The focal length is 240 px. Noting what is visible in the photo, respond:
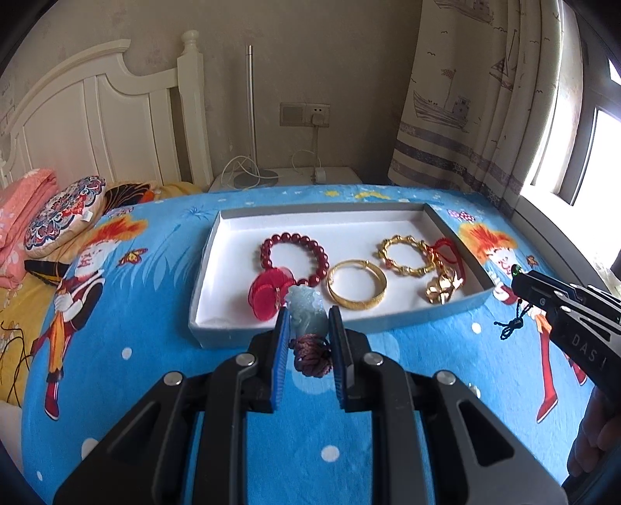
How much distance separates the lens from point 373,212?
316 mm

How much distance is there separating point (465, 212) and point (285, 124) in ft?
2.160

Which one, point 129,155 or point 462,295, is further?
point 129,155

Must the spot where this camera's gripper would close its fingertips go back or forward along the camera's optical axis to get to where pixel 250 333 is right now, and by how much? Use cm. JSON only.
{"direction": "forward", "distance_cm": 3.5}

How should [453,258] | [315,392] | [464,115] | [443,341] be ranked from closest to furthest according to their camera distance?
1. [315,392]
2. [443,341]
3. [453,258]
4. [464,115]

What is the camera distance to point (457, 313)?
8.17 inches

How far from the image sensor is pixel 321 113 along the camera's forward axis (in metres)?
0.743

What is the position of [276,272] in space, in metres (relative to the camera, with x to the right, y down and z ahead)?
(-0.027, 0.014, 0.195)

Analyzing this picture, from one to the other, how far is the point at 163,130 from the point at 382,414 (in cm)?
93.0

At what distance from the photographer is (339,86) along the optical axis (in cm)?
68.4

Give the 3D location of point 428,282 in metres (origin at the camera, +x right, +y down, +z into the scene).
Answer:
(0.123, 0.028, 0.224)

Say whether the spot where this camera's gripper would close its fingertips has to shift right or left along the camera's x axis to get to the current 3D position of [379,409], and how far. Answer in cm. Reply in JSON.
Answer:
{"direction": "right", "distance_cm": 1.9}

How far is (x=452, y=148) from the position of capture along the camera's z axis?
52.6cm

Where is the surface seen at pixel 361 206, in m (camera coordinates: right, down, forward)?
(0.069, -0.066, 0.309)

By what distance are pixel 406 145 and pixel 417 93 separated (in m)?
0.164

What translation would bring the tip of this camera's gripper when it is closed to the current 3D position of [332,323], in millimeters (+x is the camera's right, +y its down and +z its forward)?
(11, -5, -29)

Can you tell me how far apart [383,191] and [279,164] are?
0.560 meters

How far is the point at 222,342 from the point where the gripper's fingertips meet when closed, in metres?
0.087

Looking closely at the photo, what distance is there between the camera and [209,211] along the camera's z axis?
0.320m

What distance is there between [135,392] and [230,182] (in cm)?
72.1

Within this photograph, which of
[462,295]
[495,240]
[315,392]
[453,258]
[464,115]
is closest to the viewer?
[315,392]

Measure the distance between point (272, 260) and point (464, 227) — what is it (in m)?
0.307

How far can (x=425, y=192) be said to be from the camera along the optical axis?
0.418 m

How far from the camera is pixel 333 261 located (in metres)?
0.262

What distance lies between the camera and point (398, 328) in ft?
0.654

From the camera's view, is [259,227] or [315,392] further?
[259,227]

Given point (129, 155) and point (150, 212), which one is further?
point (129, 155)
